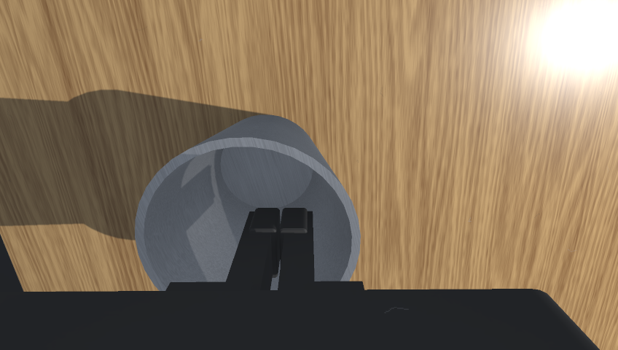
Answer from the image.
**Question:** If I'm looking through this camera, how far away is the cup at x=232, y=184 in cm? Return JSON.
**Answer:** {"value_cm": 20.5}

**Question:** Please tell me the depth of the spot at x=91, y=259 as seen from the camera. [cm] Return JSON.
**Answer:** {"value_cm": 22.6}

**Question:** In three-dimensional space, how far apart are the spot at x=506, y=211 and the cup at x=232, y=184 in cm? Return JSON.
**Answer:** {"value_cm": 15.2}

